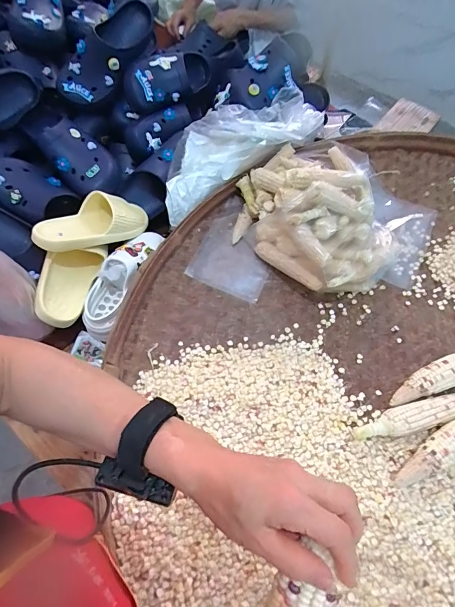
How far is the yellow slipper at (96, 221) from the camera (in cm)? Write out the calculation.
Opposite edges: (31, 238), (147, 214)
Real span across the line of sight ≈ 23.4 cm
Span in pixels = sqrt((147 - 31)^2 + (238 - 214)^2) = 118 px
Focal length ≈ 360 px
Distance from the camera = focal length * real span / span in pixels = 360 * 23.4 / 118 = 71.4 cm
